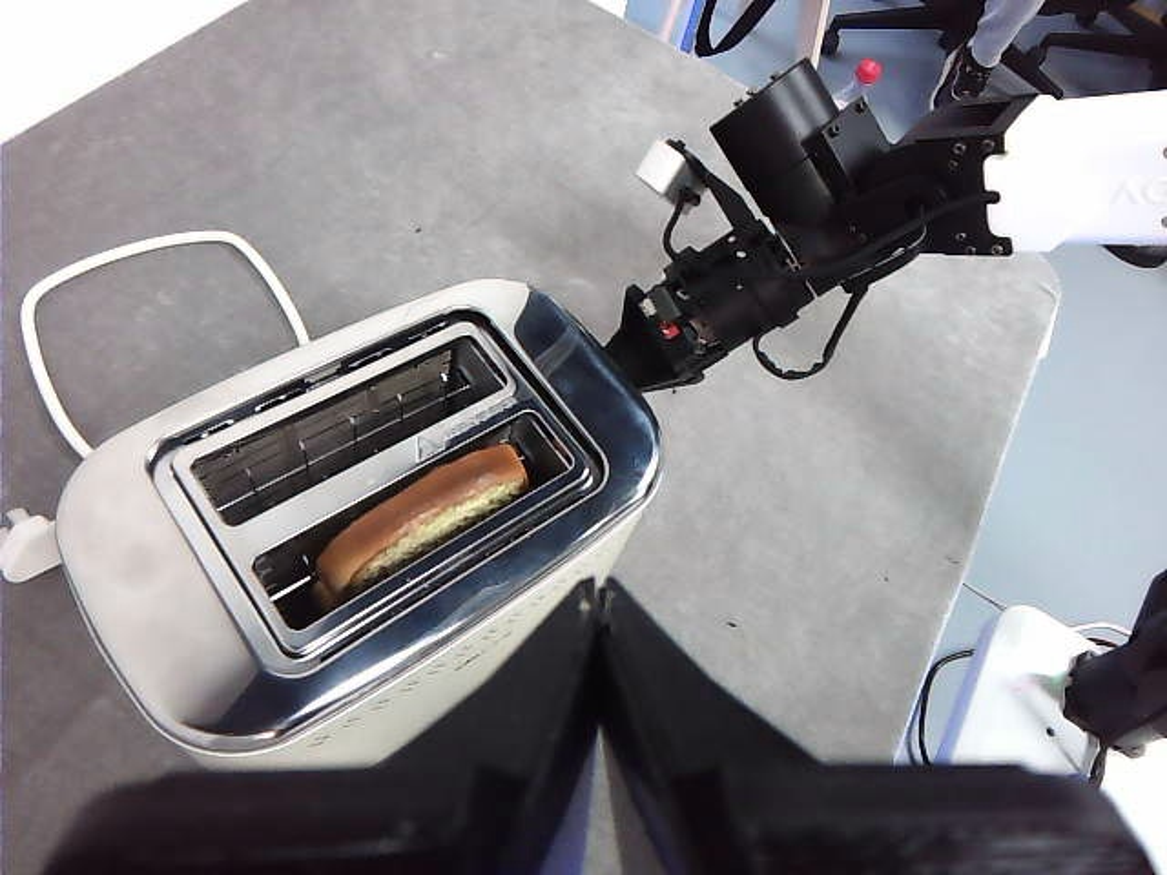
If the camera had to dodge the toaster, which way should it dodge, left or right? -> right
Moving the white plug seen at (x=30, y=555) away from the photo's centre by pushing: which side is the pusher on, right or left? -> right
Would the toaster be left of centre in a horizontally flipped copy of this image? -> no
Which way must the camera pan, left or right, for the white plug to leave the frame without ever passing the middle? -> right
